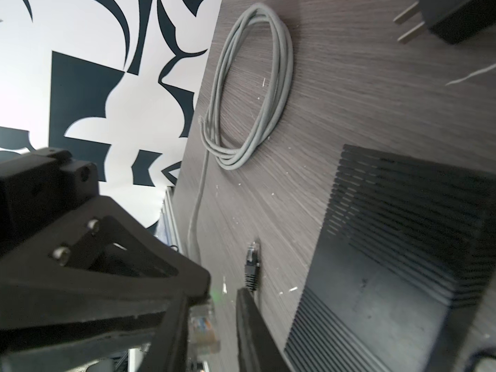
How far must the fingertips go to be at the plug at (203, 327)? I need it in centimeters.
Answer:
1.0 cm
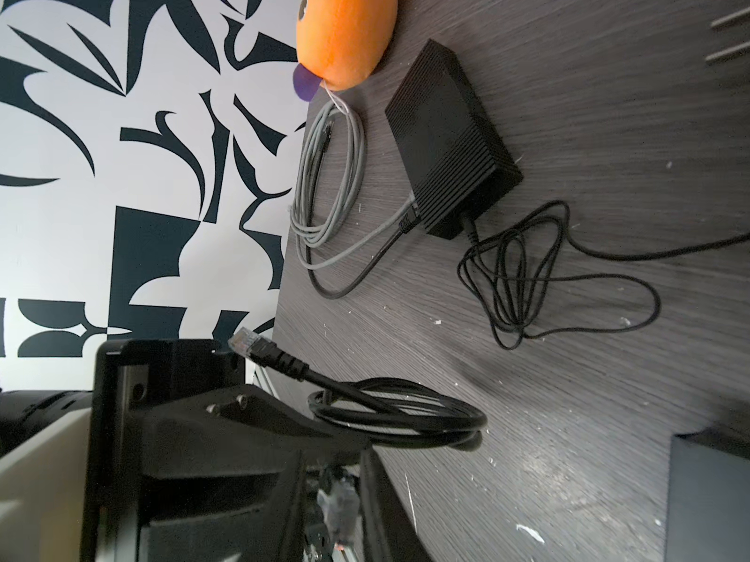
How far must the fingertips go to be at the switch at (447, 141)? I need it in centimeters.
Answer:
22.1 cm
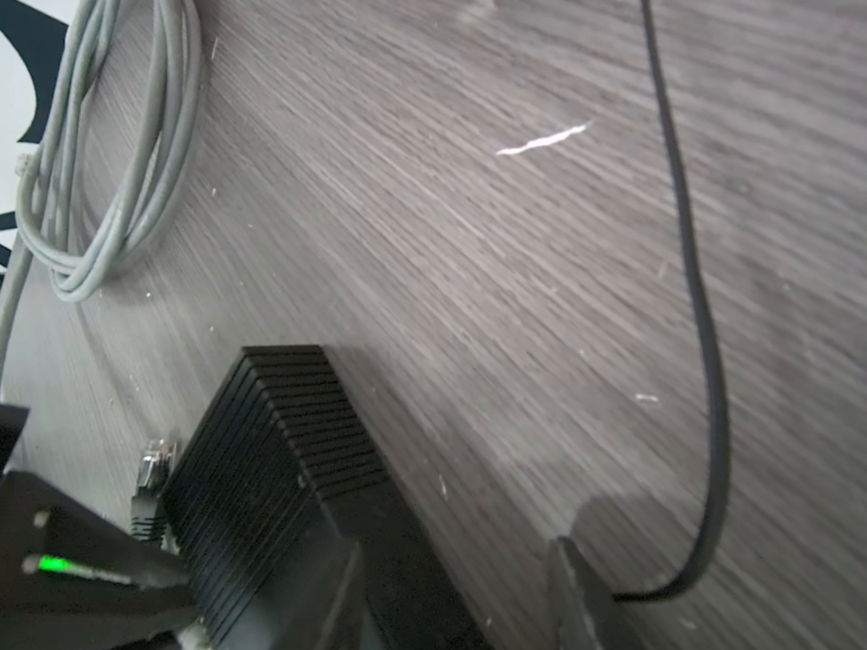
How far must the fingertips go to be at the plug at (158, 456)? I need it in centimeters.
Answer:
16.5 cm
